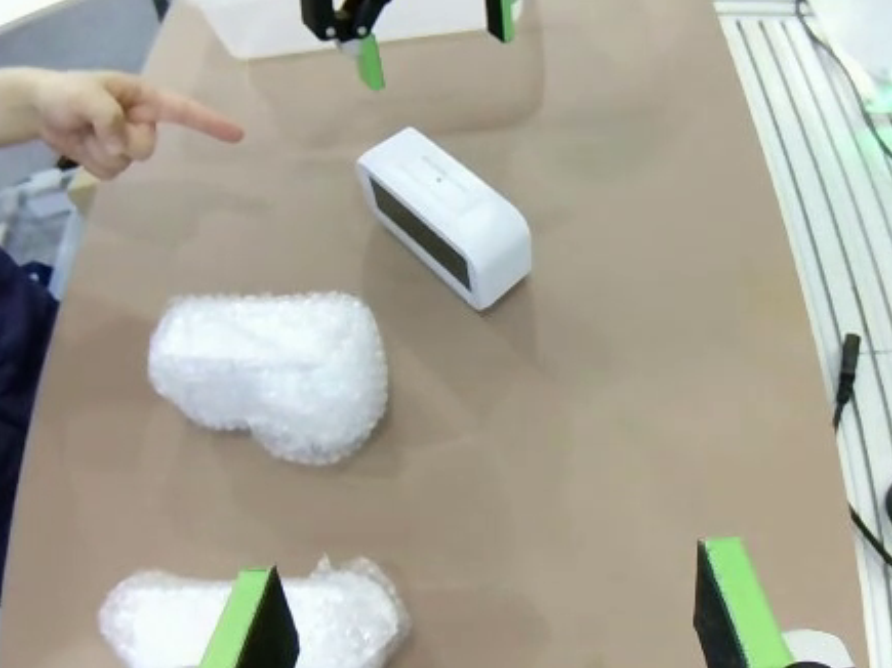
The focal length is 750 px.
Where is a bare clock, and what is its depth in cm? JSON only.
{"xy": [441, 216], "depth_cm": 47.4}
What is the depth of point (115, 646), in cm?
36.4
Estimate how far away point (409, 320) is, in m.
0.526
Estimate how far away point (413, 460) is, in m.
0.479
